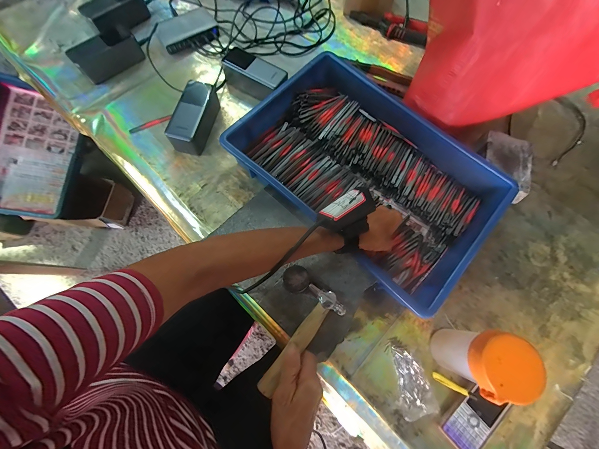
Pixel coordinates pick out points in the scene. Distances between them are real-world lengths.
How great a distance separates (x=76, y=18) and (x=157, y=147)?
1.243 ft

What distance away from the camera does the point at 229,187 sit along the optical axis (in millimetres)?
469

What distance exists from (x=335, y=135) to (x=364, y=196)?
0.21 metres

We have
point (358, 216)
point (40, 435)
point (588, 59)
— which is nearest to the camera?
point (40, 435)

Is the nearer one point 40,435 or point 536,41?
point 40,435

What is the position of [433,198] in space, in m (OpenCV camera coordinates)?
(0.243, -0.047, 0.458)

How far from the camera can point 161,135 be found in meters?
0.49

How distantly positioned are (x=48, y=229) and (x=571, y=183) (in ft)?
4.93

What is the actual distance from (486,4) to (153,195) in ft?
1.95

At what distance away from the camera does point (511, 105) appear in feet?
1.36

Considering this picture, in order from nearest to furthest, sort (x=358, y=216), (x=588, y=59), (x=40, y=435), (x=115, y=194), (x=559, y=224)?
(x=40, y=435) < (x=358, y=216) < (x=588, y=59) < (x=559, y=224) < (x=115, y=194)

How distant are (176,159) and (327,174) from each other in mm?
287

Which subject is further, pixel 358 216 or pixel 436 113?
pixel 436 113

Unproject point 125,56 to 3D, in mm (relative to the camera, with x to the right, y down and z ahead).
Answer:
(-366, -354, 531)

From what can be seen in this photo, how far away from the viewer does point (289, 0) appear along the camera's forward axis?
0.60m

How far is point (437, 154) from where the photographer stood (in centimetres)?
47.4

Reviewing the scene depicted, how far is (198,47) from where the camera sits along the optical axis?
1.867 feet

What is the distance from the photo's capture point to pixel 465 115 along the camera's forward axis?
1.453 ft

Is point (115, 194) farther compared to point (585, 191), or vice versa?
point (115, 194)

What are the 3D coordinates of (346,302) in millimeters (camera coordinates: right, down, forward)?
(69, 113, 369)

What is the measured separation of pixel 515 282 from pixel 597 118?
1.421 feet

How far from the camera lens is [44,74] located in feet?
1.66

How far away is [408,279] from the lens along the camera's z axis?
1.392 ft
